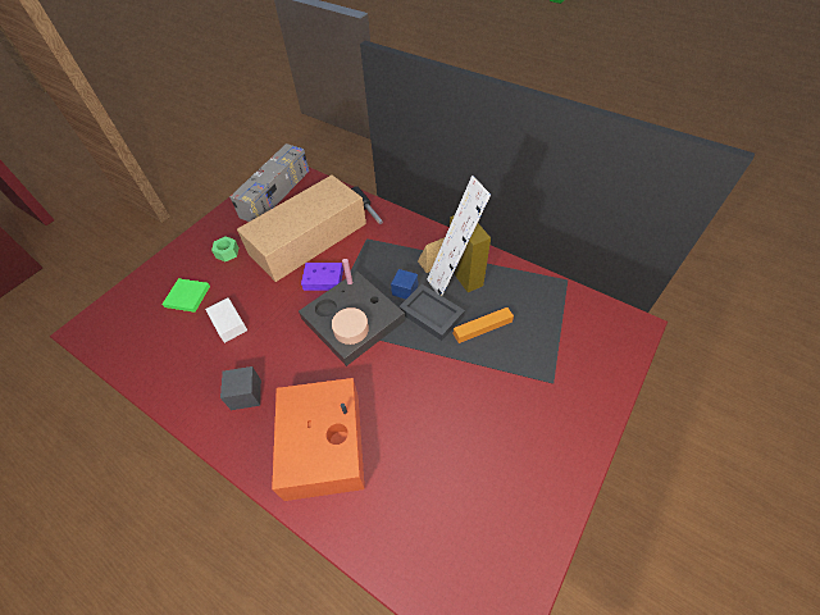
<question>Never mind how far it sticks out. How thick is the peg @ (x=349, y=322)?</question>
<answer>5.4 cm</answer>
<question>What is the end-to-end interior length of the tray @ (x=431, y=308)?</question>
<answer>6.9 cm</answer>
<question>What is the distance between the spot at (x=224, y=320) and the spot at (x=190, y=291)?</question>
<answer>11.0 cm</answer>
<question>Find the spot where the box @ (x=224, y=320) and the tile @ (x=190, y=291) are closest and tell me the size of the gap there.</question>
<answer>3.1 cm</answer>
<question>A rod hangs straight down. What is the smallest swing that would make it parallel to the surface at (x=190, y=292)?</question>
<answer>90 deg</answer>
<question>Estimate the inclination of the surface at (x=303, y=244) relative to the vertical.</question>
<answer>0 deg</answer>
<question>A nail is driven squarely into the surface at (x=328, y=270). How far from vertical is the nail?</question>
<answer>1 deg</answer>
